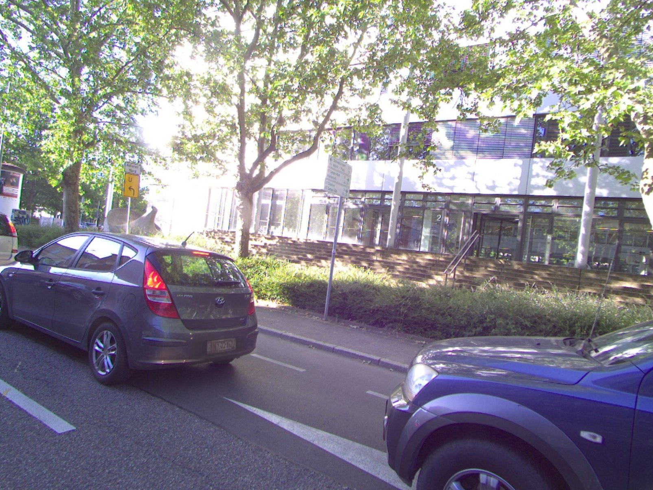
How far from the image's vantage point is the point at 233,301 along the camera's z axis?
14.9 feet

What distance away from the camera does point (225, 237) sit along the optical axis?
22.8 meters

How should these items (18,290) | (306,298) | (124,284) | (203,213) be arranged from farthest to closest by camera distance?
(203,213) → (306,298) → (18,290) → (124,284)

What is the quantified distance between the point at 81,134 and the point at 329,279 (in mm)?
14083

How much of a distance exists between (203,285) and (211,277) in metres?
0.22

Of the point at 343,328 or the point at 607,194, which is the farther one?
the point at 607,194

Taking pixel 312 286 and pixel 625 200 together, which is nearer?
pixel 312 286

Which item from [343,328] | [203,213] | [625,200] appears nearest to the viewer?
[343,328]

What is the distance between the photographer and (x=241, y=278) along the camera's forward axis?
5.01 m

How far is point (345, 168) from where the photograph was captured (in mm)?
9209

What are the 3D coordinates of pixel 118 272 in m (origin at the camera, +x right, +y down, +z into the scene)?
(-2.15, 0.28, 4.15)

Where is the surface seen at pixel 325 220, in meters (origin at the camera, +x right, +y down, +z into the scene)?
(-0.10, -1.48, 25.18)

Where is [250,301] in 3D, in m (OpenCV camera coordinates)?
(-0.93, 0.68, 4.94)

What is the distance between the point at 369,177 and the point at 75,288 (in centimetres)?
2032

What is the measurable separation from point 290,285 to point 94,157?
16.7 meters

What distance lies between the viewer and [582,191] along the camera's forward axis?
18.0m

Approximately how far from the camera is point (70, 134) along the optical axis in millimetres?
15052

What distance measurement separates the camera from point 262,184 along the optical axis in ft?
39.3

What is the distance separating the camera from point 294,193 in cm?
3248

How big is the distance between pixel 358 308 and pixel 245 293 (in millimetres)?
4699

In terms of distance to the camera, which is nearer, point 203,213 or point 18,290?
point 18,290

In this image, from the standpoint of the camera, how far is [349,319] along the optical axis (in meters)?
9.26

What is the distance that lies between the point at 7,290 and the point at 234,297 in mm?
3049
